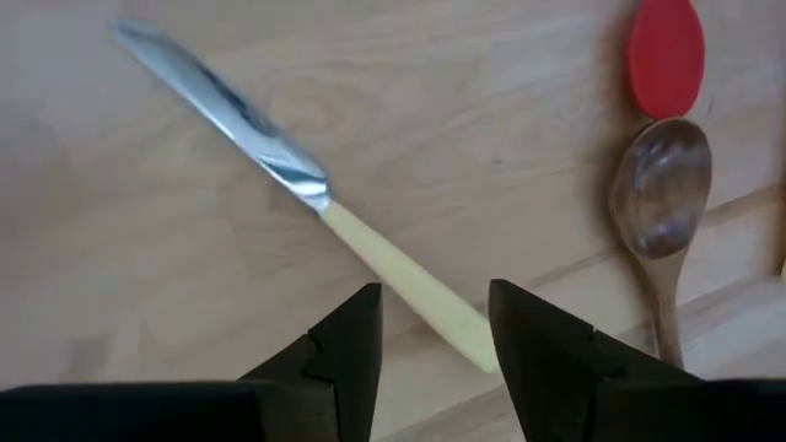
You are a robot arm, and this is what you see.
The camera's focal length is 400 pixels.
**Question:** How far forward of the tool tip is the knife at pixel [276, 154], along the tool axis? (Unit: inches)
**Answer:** ~2.8 inches

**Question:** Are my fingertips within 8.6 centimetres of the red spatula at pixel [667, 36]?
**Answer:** no

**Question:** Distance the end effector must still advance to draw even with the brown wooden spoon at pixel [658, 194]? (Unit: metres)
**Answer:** ~0.088 metres

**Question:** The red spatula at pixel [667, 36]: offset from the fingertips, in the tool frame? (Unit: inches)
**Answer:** right: 4.7 inches, up: 3.0 inches, forward: 4.5 inches

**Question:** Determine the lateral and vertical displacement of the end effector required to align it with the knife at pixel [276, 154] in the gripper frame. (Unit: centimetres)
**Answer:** left: 6.1 centimetres, up: 2.6 centimetres

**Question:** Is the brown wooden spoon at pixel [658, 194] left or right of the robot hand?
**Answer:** right

